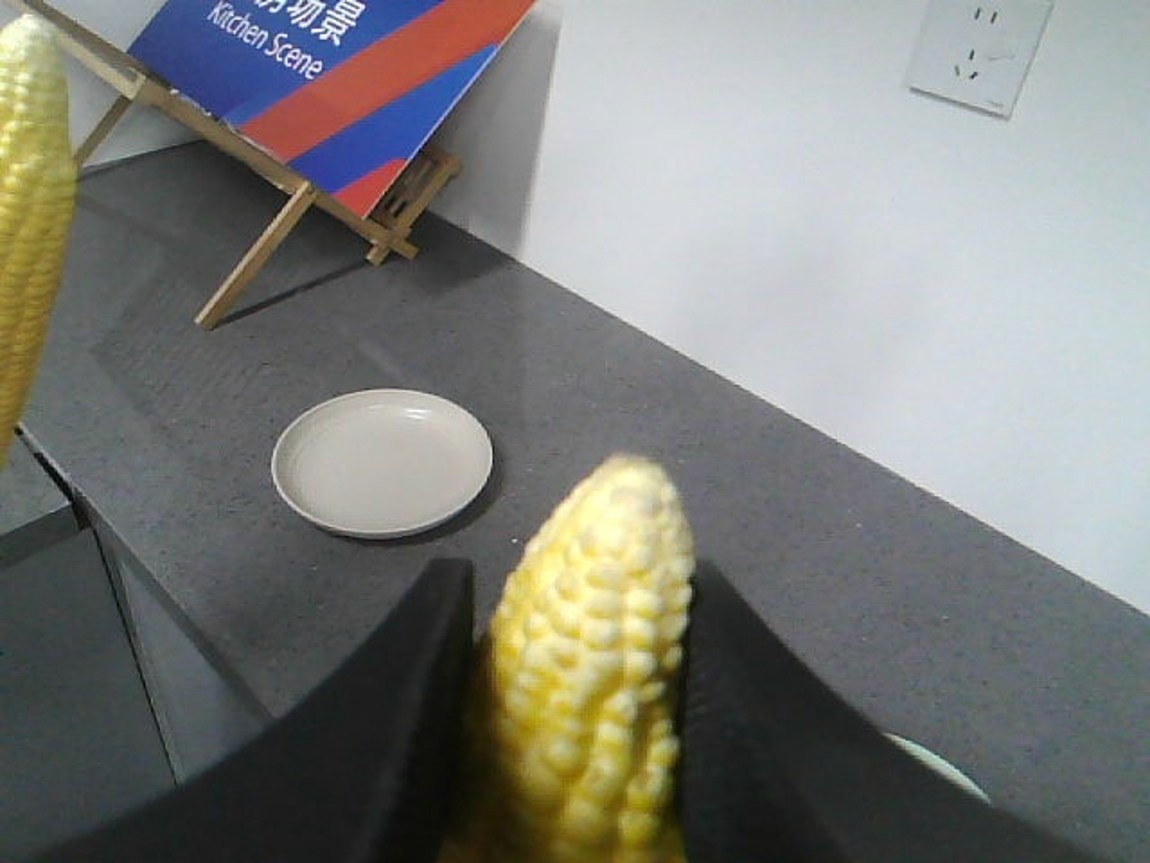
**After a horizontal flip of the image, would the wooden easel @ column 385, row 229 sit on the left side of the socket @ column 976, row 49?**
no

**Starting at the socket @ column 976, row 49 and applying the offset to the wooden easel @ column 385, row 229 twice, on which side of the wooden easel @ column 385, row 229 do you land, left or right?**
left

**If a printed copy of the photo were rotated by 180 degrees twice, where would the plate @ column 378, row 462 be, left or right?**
left

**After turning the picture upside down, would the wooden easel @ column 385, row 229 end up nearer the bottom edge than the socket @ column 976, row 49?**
no

